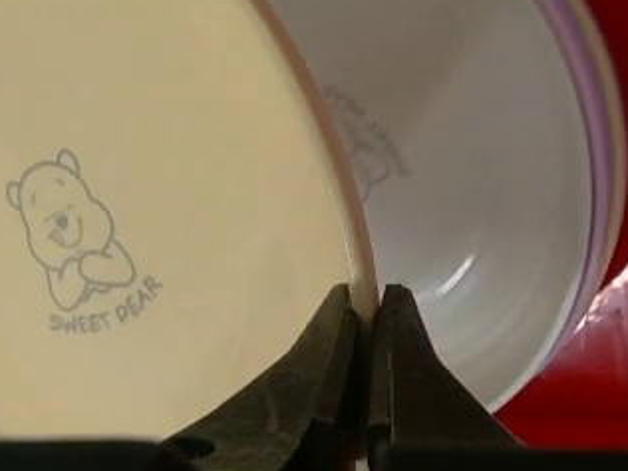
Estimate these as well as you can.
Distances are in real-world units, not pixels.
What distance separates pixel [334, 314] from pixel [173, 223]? 2.5 inches
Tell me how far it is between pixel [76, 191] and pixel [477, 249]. 4.8 inches
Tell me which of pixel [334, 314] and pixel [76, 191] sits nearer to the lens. pixel [334, 314]
